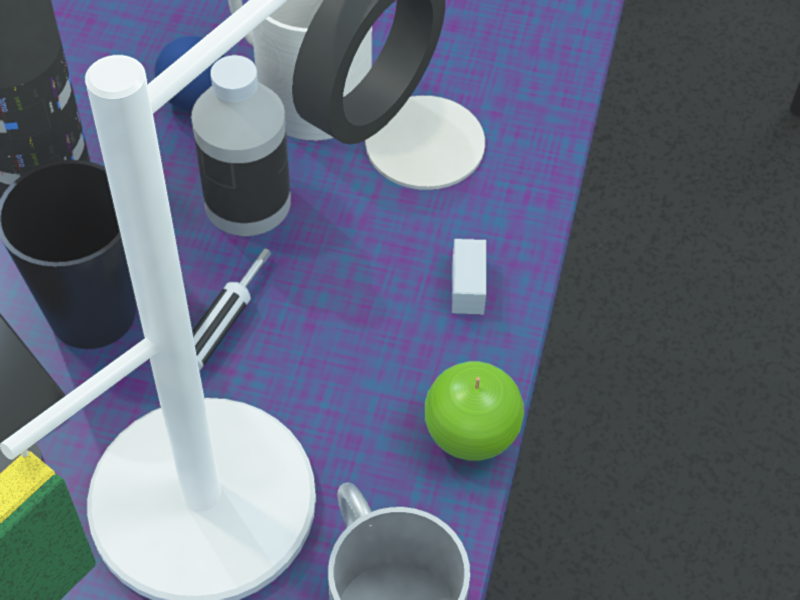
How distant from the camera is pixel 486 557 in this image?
35.33 inches

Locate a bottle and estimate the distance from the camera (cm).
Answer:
[242,150], 96.0 cm

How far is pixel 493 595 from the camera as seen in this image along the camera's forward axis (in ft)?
5.90

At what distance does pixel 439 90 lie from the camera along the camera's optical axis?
1122 mm

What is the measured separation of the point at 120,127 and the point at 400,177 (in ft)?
1.58

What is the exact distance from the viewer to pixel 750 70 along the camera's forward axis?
2326mm

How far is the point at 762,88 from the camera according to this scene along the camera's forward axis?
2.30 m

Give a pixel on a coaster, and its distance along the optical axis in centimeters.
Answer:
(428, 144), 108.5 centimeters

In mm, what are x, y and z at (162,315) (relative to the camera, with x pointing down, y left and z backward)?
(8, 119, -716)

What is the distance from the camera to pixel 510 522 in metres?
1.86

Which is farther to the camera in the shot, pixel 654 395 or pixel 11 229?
pixel 654 395

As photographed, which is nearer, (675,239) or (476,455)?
(476,455)

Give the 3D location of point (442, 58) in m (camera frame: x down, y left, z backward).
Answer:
(-0.193, -0.034, -1.142)

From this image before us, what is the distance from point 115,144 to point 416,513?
320 millimetres

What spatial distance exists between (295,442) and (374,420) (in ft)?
0.19

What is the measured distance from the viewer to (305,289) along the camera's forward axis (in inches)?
39.82

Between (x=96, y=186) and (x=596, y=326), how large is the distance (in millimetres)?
1202

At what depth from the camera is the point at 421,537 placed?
2.798 feet
